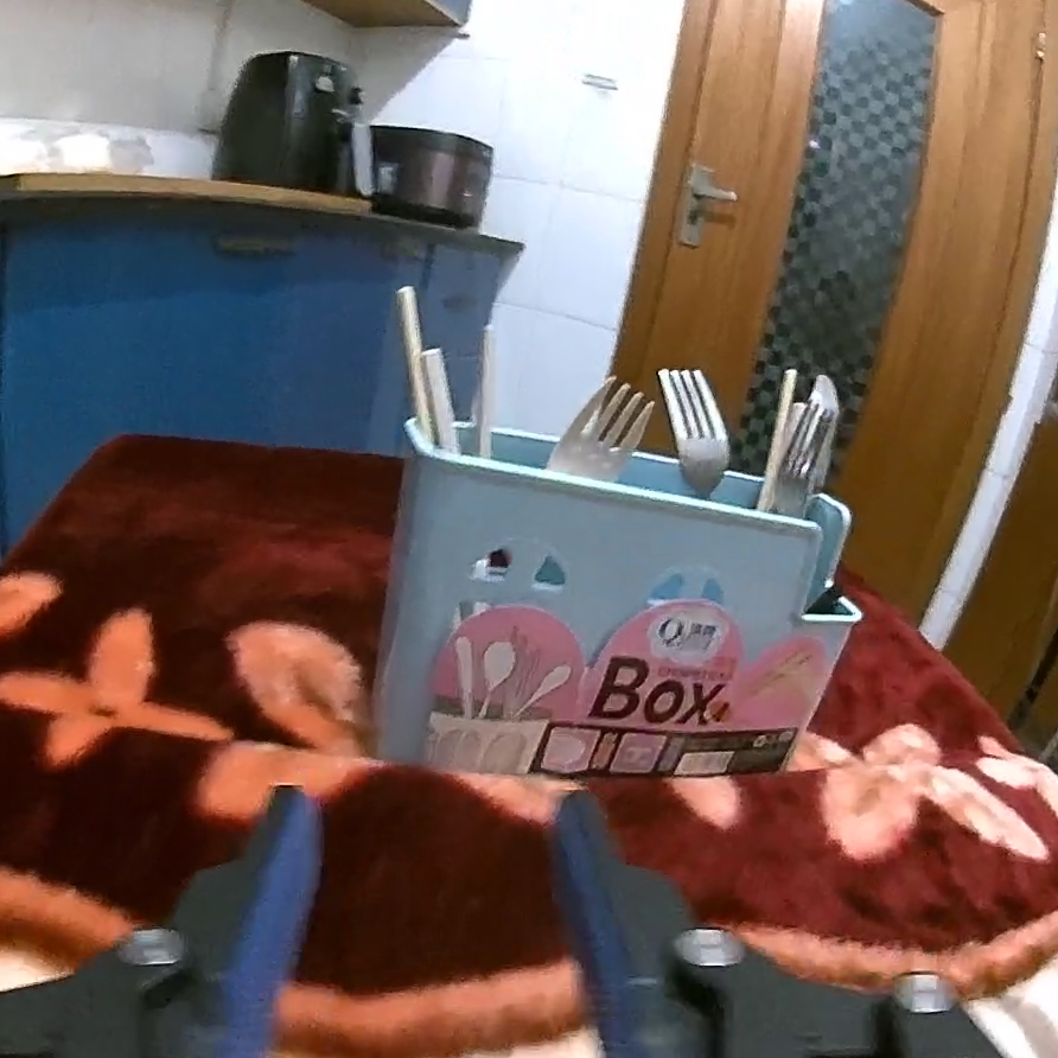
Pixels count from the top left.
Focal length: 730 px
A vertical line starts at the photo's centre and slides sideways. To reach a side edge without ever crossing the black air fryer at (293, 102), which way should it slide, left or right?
right
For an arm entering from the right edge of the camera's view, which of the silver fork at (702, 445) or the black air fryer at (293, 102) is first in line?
the silver fork
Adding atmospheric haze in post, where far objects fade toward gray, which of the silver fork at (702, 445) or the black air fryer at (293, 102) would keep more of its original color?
the silver fork
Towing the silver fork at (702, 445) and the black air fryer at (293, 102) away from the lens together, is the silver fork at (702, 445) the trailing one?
yes
